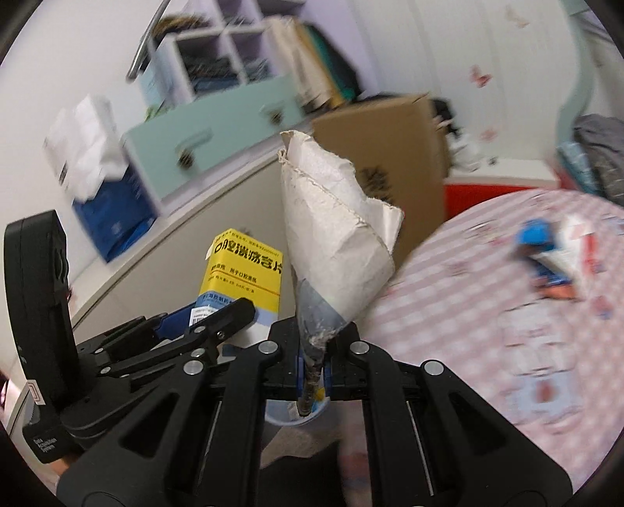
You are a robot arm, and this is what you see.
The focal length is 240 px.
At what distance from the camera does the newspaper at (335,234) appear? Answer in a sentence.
The camera is separated from the newspaper at (335,234) by 6.1 cm.
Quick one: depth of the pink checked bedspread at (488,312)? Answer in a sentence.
The pink checked bedspread at (488,312) lies at roughly 16.8 cm from the camera.
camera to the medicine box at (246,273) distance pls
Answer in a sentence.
The medicine box at (246,273) sits 17.7 cm from the camera.
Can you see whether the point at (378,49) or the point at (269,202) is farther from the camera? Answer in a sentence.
Seen from the camera, of the point at (378,49) and the point at (269,202) the further one is the point at (378,49).
